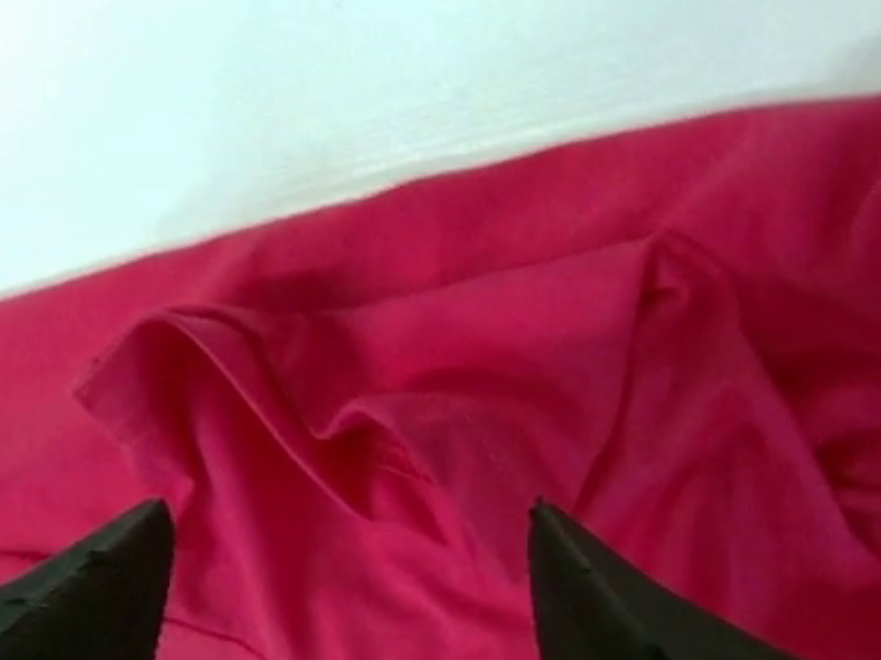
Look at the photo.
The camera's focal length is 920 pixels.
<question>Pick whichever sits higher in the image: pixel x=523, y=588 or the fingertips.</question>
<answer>In the image, the fingertips appear higher than pixel x=523, y=588.</answer>
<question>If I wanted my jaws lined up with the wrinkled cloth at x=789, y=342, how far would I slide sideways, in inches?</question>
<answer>Just about 3.3 inches to the right.</answer>
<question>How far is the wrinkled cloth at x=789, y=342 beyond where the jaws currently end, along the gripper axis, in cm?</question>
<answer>Looks like 4.2 centimeters.</answer>
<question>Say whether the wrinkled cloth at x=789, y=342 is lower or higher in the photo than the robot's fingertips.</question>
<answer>The wrinkled cloth at x=789, y=342 is higher in the photo.</answer>
